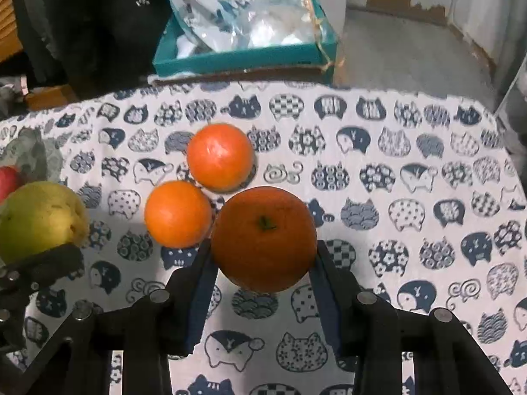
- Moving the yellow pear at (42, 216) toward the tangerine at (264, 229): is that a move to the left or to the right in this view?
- Right
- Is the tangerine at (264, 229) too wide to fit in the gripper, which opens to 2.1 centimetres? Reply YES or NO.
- YES
